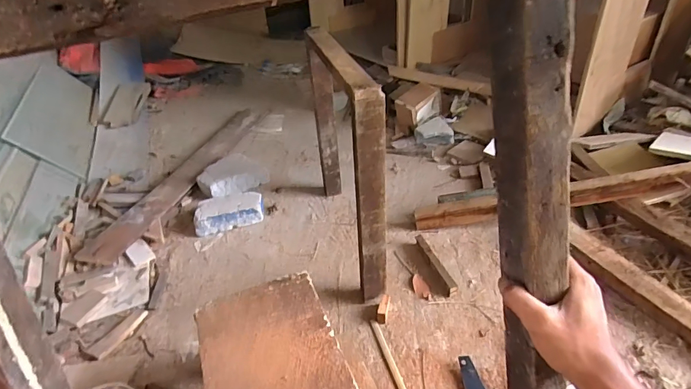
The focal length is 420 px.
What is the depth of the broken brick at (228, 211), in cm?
132.7
